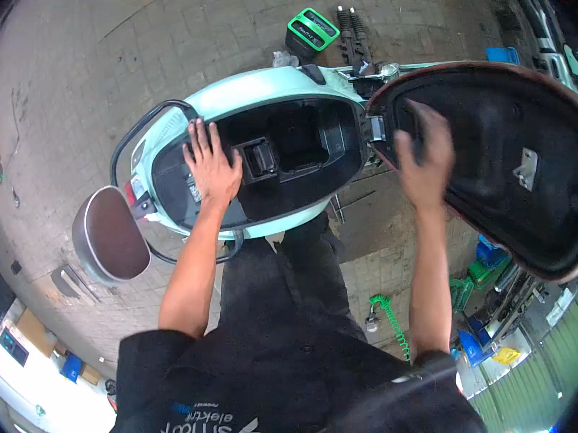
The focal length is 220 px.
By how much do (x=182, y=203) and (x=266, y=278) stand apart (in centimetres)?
27.5

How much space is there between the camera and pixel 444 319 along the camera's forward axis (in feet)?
0.909

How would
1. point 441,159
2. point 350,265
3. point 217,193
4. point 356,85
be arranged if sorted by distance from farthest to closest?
1. point 350,265
2. point 356,85
3. point 217,193
4. point 441,159

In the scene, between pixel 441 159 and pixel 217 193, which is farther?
pixel 217 193

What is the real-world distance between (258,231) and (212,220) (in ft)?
0.709

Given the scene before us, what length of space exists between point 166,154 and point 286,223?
0.370 meters

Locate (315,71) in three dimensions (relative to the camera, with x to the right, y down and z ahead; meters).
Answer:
(0.097, -0.515, 0.672)

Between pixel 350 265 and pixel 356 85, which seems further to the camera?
pixel 350 265

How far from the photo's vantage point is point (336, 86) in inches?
28.00

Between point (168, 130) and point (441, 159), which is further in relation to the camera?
point (168, 130)

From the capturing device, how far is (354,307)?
1916 mm

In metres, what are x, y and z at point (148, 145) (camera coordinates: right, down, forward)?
(-0.372, -0.190, 0.488)

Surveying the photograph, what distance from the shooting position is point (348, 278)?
5.612 feet

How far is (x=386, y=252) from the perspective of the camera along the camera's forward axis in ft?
5.237

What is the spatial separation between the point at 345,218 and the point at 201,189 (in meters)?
1.089

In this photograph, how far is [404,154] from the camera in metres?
0.276

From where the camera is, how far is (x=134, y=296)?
5.489 ft

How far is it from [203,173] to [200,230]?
0.126 metres

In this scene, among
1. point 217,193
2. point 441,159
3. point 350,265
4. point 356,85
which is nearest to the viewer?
point 441,159

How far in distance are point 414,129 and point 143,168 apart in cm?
62.4

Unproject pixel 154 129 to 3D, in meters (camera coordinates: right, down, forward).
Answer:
(-0.356, -0.232, 0.483)

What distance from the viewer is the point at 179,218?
516 millimetres

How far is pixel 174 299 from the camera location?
276 millimetres
